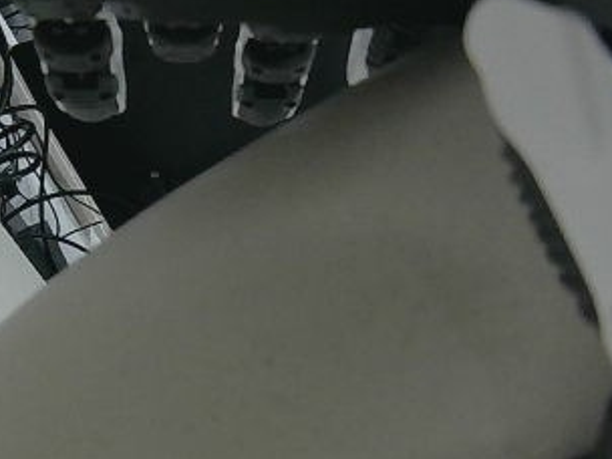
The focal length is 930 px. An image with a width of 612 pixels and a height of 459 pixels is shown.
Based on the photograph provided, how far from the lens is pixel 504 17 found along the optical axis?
0.08 metres

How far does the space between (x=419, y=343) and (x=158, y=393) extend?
35mm

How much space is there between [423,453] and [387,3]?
57mm

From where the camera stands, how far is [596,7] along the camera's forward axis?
0.243ft

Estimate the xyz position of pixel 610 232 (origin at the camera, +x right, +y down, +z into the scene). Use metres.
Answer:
(0.026, 0.000, 0.083)

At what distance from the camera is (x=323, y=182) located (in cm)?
11.9

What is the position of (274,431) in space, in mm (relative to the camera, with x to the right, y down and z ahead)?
(-4, 26, 121)

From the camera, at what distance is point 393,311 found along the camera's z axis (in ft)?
0.38

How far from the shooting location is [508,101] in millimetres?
83

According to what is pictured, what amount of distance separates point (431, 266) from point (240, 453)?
0.116ft

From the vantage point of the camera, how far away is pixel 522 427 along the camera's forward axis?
11.6cm

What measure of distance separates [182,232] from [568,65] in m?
0.06

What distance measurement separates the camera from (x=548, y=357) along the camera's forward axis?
0.12 m

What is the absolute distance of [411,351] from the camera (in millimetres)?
117

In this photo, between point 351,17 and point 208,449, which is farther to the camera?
point 208,449

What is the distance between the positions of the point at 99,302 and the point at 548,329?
59mm

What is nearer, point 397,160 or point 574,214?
point 574,214

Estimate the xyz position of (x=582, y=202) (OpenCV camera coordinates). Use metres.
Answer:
(0.024, -0.002, 0.084)

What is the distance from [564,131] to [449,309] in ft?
0.13

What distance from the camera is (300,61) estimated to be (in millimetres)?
151

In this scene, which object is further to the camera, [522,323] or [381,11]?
[522,323]
